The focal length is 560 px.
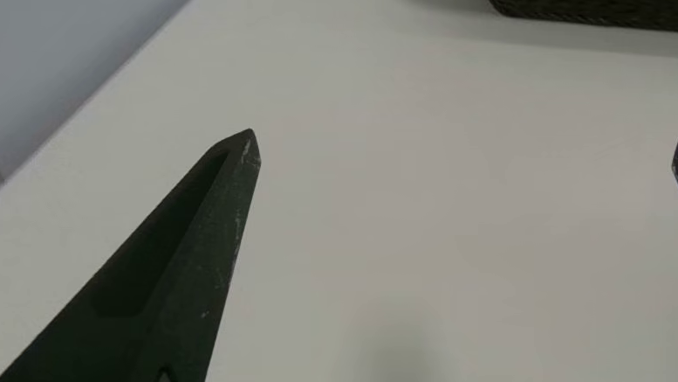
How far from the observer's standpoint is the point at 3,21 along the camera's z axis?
0.312 meters

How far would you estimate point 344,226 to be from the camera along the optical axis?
273mm

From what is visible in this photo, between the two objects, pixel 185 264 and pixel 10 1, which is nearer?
pixel 185 264

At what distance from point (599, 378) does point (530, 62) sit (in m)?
0.253

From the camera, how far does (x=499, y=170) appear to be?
302mm

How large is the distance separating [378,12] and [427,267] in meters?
0.276

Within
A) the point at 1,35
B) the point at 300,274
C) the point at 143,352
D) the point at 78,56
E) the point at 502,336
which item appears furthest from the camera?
the point at 78,56

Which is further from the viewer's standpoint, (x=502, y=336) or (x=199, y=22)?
(x=199, y=22)

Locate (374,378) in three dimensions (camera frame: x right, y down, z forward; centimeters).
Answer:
(1.4, 7.0, 21.3)

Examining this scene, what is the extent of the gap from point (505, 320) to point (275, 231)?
11.3cm

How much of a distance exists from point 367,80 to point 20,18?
0.198m

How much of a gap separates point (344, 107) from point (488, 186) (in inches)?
4.28

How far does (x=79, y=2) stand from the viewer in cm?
36.9

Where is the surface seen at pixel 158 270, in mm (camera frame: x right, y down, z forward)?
(-26, 11, 87)

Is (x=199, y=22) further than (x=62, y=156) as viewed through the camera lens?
Yes

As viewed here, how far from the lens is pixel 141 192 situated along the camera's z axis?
29.9cm

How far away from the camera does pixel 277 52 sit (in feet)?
1.347

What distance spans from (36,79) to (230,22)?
15.4cm

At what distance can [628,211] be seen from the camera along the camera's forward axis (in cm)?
27.2

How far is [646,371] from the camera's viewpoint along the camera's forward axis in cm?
20.6

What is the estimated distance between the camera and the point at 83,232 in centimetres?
27.9

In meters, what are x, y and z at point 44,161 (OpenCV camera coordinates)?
(-0.154, -0.016, 0.321)

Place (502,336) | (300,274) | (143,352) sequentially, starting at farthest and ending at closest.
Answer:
(300,274) > (502,336) > (143,352)
